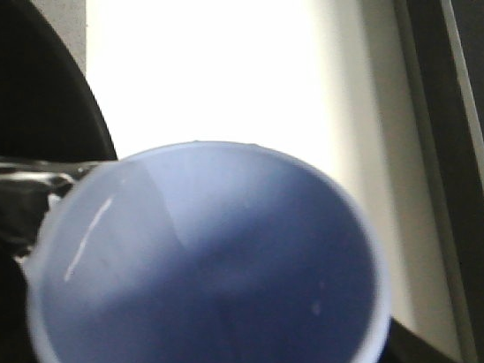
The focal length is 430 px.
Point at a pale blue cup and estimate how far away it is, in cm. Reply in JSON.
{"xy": [207, 291], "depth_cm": 15.3}
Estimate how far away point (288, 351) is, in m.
0.090
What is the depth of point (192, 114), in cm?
42.1
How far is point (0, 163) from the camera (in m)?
0.134
